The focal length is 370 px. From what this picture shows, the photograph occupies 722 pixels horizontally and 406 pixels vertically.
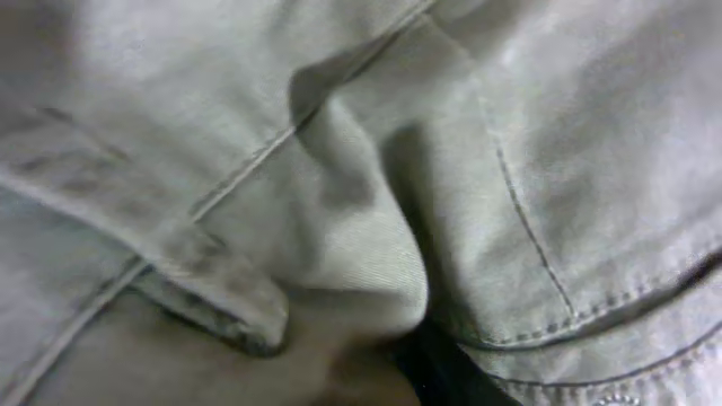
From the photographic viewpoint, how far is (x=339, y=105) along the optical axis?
0.101 meters

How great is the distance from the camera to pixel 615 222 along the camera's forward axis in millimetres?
136

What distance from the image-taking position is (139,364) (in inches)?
2.97

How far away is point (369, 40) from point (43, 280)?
0.101 m

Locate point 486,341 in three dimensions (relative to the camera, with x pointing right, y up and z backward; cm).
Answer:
(4.1, -4.5, -11.6)

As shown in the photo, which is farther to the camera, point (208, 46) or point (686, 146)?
point (686, 146)

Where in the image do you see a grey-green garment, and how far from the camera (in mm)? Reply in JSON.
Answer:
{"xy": [337, 169], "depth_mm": 99}

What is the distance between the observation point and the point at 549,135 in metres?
0.129

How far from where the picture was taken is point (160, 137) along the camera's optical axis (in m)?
0.092

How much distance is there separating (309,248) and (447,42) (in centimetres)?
7.7

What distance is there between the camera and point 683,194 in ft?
0.481

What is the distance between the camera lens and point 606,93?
138 millimetres

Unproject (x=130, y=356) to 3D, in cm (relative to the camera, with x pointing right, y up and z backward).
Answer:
(-4.8, -3.3, -7.6)

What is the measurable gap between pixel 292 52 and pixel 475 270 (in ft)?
0.273

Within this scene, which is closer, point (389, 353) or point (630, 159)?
point (389, 353)

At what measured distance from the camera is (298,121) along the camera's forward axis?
102mm

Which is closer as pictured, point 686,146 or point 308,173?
point 308,173
